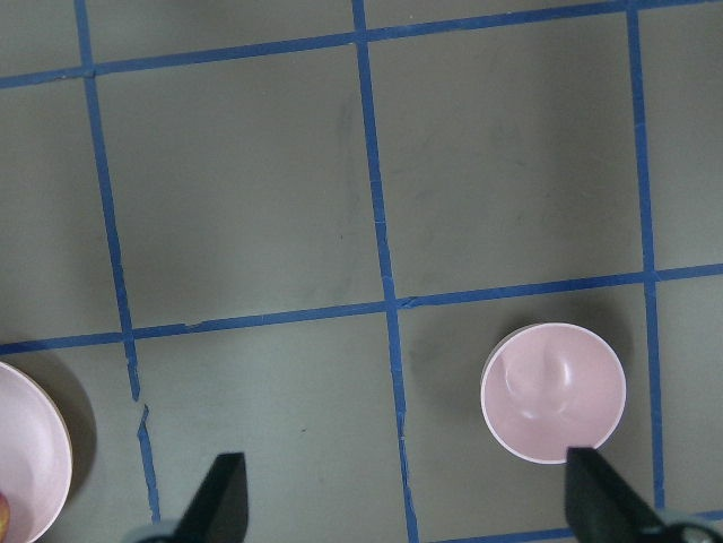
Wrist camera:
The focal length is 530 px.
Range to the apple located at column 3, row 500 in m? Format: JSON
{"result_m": 0.483}

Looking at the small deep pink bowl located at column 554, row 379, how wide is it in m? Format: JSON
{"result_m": 0.117}

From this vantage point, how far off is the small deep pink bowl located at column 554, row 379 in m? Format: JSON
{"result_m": 0.478}

